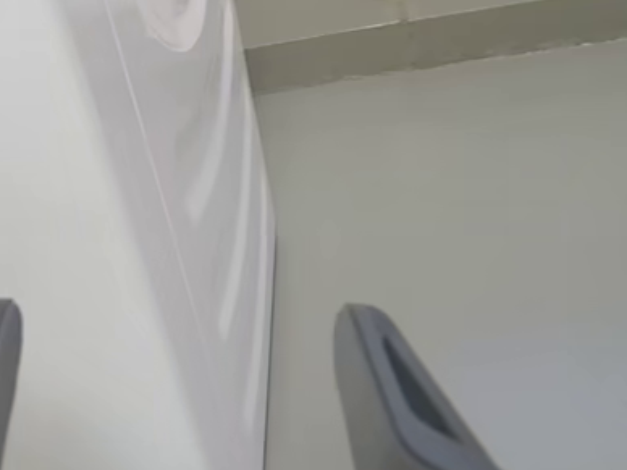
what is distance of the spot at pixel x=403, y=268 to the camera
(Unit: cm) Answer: Approximately 73.5 centimetres.
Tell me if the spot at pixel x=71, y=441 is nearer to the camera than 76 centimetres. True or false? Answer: true
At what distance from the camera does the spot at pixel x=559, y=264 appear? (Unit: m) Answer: 0.715 metres from the camera.
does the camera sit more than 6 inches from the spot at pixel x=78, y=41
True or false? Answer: true
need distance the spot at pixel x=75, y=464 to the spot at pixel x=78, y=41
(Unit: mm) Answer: Looks like 250 millimetres.
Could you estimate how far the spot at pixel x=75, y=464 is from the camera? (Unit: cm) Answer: Around 42.5 centimetres.
